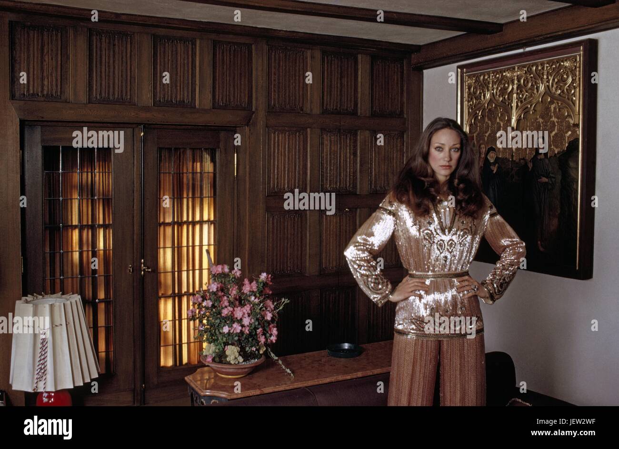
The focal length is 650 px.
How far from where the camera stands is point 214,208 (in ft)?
15.8

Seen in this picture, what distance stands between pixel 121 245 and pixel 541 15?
3.14 meters

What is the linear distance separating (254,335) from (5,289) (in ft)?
6.27

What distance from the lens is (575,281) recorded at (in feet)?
13.4

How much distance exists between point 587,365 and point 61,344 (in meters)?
3.06

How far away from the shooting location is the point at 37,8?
155 inches

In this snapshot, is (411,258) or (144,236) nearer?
(411,258)

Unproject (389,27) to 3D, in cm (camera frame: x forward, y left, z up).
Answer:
(465, -57, 141)

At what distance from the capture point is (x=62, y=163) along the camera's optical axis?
14.0ft

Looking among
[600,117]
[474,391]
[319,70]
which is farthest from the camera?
[319,70]

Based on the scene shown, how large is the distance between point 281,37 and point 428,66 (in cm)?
131

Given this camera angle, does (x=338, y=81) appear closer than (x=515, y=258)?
No

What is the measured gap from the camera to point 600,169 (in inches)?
155

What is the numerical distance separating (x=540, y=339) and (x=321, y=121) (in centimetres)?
223

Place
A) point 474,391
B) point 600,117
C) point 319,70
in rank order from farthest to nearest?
point 319,70 > point 600,117 > point 474,391

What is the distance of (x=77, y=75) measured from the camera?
4.18 meters

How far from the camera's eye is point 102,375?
14.6 ft

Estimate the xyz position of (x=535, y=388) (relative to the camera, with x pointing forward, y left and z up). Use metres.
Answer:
(4.42, -1.54, -1.11)

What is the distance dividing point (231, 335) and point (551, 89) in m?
2.61

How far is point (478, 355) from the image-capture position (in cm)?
260

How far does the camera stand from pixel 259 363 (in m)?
3.06

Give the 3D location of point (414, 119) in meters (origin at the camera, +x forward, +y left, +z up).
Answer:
(5.41, -0.87, 0.87)

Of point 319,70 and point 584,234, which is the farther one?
point 319,70
